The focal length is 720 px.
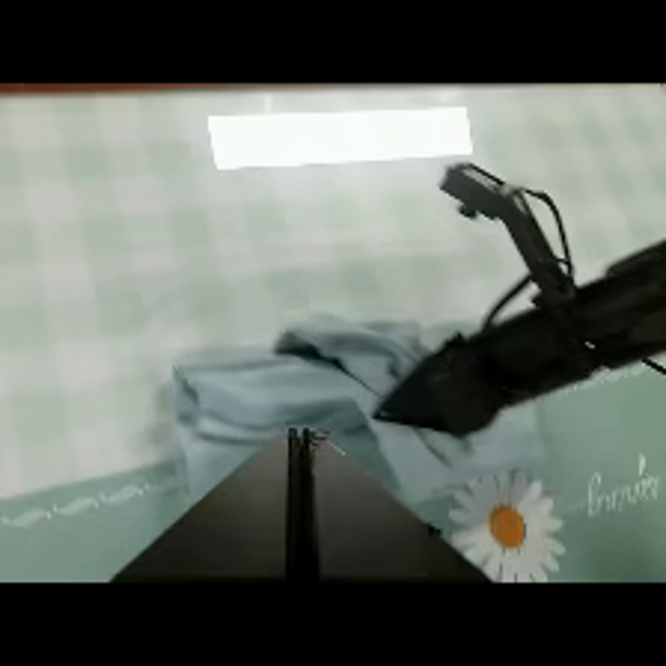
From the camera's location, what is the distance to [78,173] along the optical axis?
644 millimetres

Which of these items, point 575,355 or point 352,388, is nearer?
point 575,355

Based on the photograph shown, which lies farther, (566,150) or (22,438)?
(566,150)

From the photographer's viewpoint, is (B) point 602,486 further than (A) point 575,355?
Yes

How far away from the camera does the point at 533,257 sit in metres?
0.469

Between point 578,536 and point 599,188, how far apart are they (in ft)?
1.379

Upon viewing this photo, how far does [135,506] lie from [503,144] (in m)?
0.580

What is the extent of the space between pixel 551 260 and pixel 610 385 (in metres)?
0.340

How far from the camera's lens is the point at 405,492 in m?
0.630

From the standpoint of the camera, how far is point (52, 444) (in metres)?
0.550

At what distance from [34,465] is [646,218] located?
28.91 inches

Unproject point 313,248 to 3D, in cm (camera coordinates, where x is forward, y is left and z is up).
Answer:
(69.6, -0.3, 9.4)

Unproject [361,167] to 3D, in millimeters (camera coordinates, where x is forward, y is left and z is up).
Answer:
(752, -54, 186)

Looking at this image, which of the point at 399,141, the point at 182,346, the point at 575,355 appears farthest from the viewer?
the point at 399,141

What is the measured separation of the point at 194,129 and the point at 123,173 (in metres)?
0.091

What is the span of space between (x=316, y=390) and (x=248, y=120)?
0.958ft

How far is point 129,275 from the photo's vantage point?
2.048ft

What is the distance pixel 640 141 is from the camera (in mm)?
913

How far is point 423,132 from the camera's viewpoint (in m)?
0.798

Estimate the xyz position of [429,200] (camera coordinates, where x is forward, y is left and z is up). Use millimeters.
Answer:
(766, -128, 155)

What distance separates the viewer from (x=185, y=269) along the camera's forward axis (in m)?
0.643

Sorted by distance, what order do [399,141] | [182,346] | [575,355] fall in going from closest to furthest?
[575,355] → [182,346] → [399,141]

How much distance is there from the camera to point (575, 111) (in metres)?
0.894
